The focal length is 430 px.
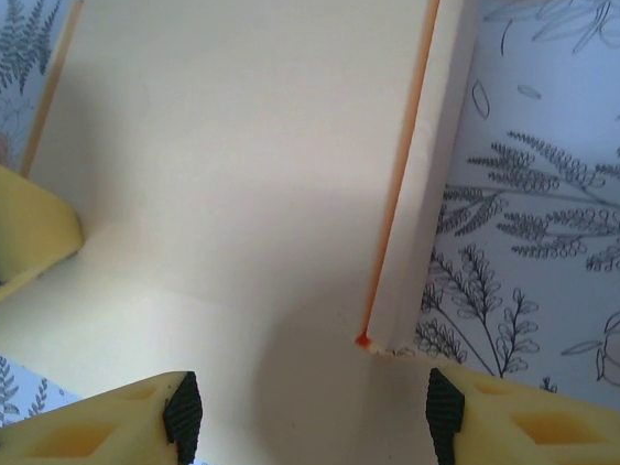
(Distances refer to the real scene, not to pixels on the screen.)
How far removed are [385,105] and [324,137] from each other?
17 millimetres

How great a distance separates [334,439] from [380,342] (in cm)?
2.3

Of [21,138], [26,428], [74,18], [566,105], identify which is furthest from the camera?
[21,138]

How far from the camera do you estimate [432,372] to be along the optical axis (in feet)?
0.298

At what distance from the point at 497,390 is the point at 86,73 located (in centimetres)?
17.3

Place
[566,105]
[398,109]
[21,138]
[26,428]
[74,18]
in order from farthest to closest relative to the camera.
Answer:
[21,138]
[74,18]
[566,105]
[398,109]
[26,428]

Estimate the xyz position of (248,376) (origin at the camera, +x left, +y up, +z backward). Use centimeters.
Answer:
(1.5, -3.6, -10.8)

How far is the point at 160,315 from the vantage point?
0.409 ft

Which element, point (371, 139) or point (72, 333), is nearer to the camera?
point (371, 139)

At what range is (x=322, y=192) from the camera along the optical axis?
107 mm

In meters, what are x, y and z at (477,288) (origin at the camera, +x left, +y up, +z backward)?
(-0.049, -0.016, -0.125)

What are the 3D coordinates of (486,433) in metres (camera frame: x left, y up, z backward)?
(-0.027, -0.031, -0.067)

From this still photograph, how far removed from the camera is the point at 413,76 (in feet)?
0.330

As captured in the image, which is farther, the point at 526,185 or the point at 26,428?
the point at 526,185

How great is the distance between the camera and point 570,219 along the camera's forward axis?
118mm

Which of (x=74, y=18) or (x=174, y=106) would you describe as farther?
(x=74, y=18)

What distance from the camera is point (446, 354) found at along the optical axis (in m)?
0.125

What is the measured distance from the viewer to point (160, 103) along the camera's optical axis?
0.143 meters

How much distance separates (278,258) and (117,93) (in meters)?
0.096

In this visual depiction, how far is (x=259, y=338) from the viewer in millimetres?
109

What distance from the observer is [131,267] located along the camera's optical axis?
5.17 inches

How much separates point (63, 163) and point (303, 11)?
10.4cm

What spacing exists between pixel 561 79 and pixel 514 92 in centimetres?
1.3
